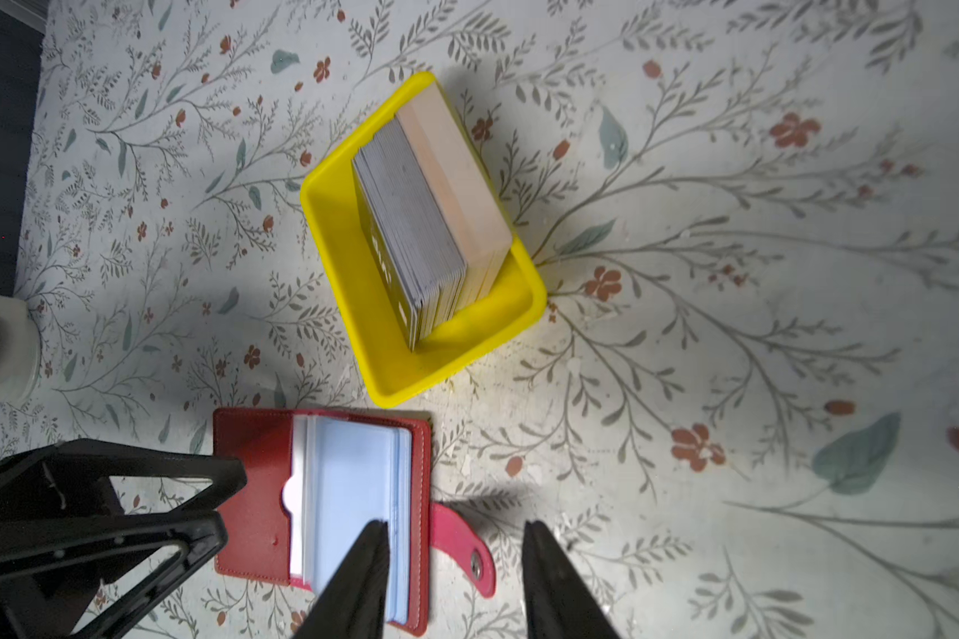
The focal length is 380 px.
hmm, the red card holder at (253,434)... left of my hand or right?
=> Left
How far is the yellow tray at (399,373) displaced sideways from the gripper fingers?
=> 0.033 m to the left
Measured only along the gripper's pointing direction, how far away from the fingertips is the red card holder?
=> About 0.131 m
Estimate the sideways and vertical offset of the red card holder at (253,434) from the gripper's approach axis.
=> 0.138 m to the left / 0.082 m down
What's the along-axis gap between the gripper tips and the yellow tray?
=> About 0.104 m
